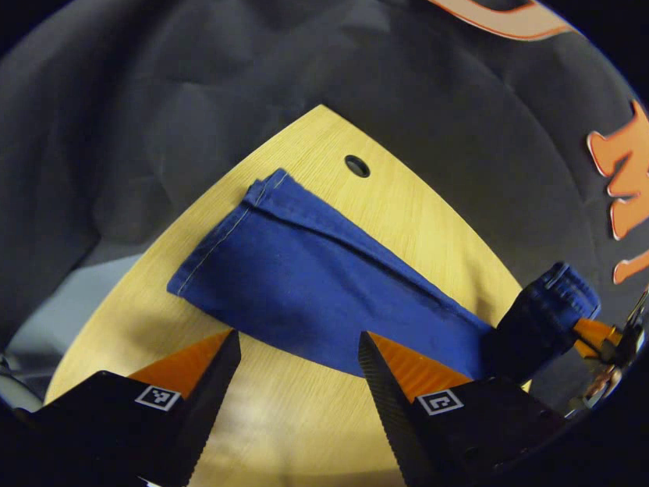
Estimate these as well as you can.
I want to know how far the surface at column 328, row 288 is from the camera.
Maybe 28.7 cm.
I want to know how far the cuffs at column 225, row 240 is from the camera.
Maybe 23.6 cm.
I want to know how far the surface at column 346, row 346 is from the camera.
Maybe 25.8 cm.
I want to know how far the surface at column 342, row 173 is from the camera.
Maybe 41.5 cm.
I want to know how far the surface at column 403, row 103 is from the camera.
Maybe 43.0 cm.
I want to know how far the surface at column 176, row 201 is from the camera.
Maybe 65.6 cm.
